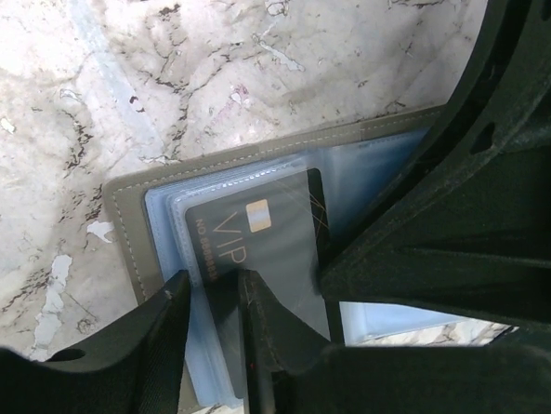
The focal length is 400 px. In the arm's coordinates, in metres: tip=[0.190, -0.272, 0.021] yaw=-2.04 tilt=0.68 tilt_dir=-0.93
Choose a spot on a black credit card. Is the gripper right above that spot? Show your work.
Black credit card: pixel (258, 230)
Going straight down, the gripper lands at: (211, 274)
Gap right in the picture: about 0.019 m
Gap up in the picture: about 0.016 m
Picture right, in the arm's axes = (cos(yaw), sin(yaw)) = (cos(-2.04), sin(-2.04)) = (-0.452, -0.892)
Picture up, in the arm's axes = (-sin(yaw), cos(yaw)) = (0.892, -0.452)
Move = gap right * picture right + gap up * picture up = 0.019 * (-0.452, -0.892) + 0.016 * (0.892, -0.452) = (0.006, -0.024) m
Goal = tip + move = (0.190, -0.272) + (0.006, -0.024) = (0.196, -0.296) m
Distance to move = sqrt(0.006^2 + (-0.024)^2) = 0.025 m
Lined up (within 0.02 m)? 0.025 >= 0.02, so no
